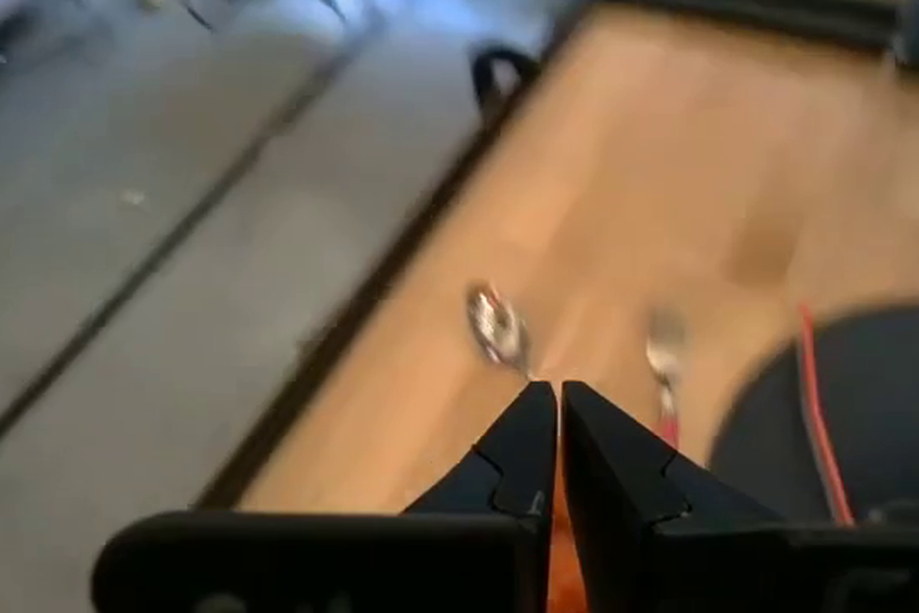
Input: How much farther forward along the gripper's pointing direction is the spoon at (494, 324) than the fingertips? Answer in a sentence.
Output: Ignoring sideways offset, the spoon at (494, 324) is ahead of the fingertips along the tool axis by 12.6 in.
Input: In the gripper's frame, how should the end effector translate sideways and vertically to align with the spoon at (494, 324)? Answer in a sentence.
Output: The sideways and vertical offset from the gripper's axis to the spoon at (494, 324) is 0.4 in left and 4.2 in down.
